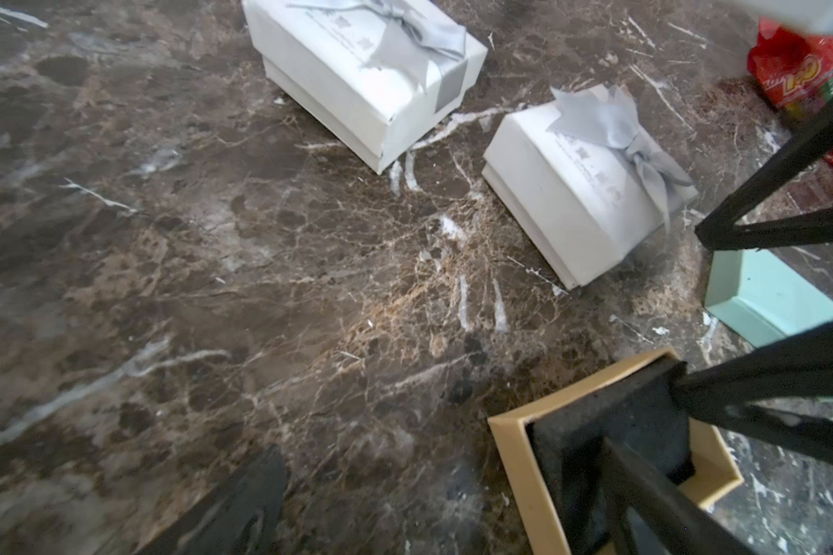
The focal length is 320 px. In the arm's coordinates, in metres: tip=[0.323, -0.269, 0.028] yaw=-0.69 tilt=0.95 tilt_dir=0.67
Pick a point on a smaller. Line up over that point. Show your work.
Smaller: at (580, 186)
Going straight down, the gripper lands at: (426, 456)
Error right in the picture ≈ 0.051 m
Error up in the picture ≈ 0.090 m
Picture right, in the arm's axes = (cos(yaw), sin(yaw)) = (cos(-0.69), sin(-0.69)) = (0.771, -0.637)
Picture up, in the arm's axes = (-sin(yaw), cos(yaw)) = (0.637, 0.771)
Move = error right · picture right + error up · picture up = 0.051 · (0.771, -0.637) + 0.090 · (0.637, 0.771) = (0.097, 0.037) m
Goal = tip + move = (0.323, -0.269) + (0.097, 0.037) = (0.420, -0.232) m
Length of the move = √(0.097² + 0.037²) = 0.104 m
Lined up before moving (within 0.02 m)? 0.104 ≥ 0.02, so no
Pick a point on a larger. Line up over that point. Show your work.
Larger: at (354, 74)
Going straight down, the gripper lands at: (426, 456)
Error right in the picture ≈ -0.040 m
Error up in the picture ≈ 0.122 m
Picture right, in the arm's axes = (cos(yaw), sin(yaw)) = (cos(-0.69), sin(-0.69)) = (0.771, -0.637)
Picture up, in the arm's axes = (-sin(yaw), cos(yaw)) = (0.637, 0.771)
Move = error right · picture right + error up · picture up = -0.040 · (0.771, -0.637) + 0.122 · (0.637, 0.771) = (0.047, 0.120) m
Goal = tip + move = (0.323, -0.269) + (0.047, 0.120) = (0.370, -0.149) m
Length of the move = √(0.047² + 0.120²) = 0.129 m
Lined up before moving (within 0.02 m)? 0.129 ≥ 0.02, so no
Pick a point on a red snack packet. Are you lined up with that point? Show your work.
Red snack packet: at (794, 69)
Going straight down, the gripper lands at: (426, 456)
Error right in the picture ≈ 0.322 m
Error up in the picture ≈ 0.282 m
Picture right, in the arm's axes = (cos(yaw), sin(yaw)) = (cos(-0.69), sin(-0.69)) = (0.771, -0.637)
Picture up, in the arm's axes = (-sin(yaw), cos(yaw)) = (0.637, 0.771)
Move = error right · picture right + error up · picture up = 0.322 · (0.771, -0.637) + 0.282 · (0.637, 0.771) = (0.428, 0.012) m
Goal = tip + move = (0.323, -0.269) + (0.428, 0.012) = (0.751, -0.257) m
Length of the move = √(0.428² + 0.012²) = 0.428 m
Lined up (within 0.02 m)? 0.428 ≥ 0.02, so no
